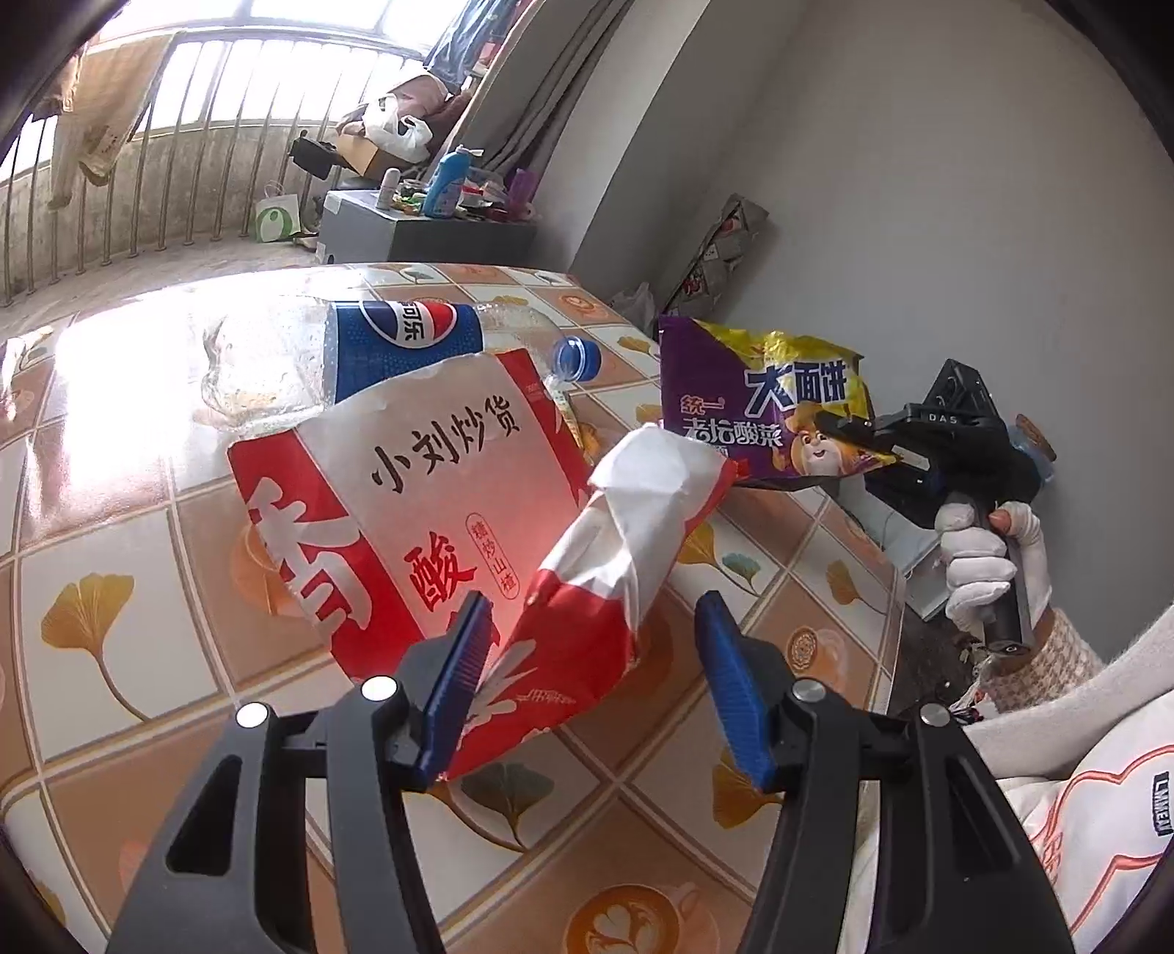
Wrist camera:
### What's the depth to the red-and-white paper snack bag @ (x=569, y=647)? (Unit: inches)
4.3 in

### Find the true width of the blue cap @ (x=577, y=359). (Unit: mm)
33 mm

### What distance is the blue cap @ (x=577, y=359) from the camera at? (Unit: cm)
29.5 cm

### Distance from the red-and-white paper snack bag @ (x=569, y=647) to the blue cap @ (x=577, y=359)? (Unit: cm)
22.5 cm

